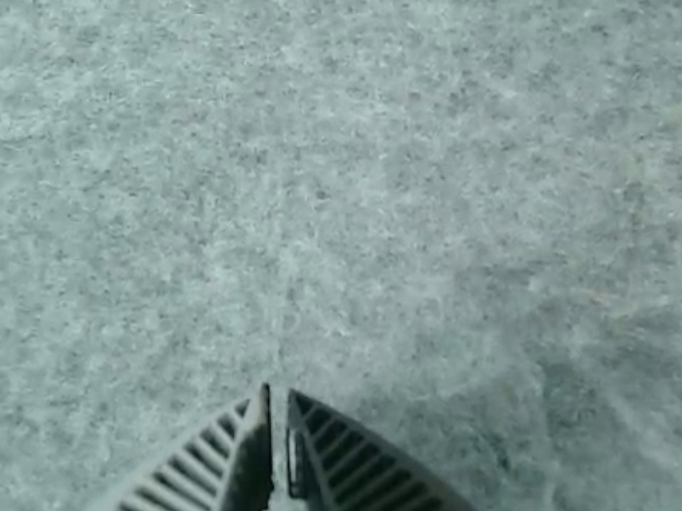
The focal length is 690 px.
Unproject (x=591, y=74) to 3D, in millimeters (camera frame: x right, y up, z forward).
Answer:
(78, 56, 220)

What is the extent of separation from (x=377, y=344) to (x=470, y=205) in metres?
0.05

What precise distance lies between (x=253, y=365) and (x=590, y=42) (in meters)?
0.15

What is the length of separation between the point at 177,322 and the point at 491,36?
0.13 m

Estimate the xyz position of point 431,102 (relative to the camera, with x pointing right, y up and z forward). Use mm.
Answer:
(27, 46, 213)

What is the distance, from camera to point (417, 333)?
0.598ft

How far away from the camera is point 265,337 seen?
18.2cm

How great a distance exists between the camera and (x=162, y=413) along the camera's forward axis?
6.83 inches

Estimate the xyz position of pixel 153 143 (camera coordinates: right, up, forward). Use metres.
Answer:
(-0.054, 0.032, 0.204)

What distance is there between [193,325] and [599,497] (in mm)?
111

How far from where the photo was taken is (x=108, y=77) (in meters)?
0.21

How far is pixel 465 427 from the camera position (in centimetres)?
17.2

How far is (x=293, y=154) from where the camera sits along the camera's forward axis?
0.666 ft

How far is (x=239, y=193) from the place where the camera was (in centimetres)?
19.8

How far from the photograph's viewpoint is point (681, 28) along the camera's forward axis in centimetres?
22.9

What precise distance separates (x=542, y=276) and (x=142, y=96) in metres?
0.13

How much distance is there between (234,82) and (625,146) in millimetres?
118

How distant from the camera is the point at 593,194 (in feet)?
0.66
